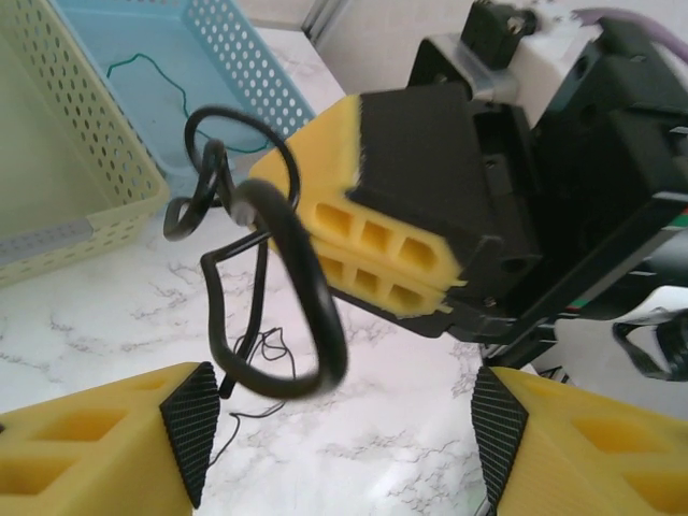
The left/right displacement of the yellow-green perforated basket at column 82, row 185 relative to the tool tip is nine inches left.
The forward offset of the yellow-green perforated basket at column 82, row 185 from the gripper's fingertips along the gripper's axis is eleven inches.
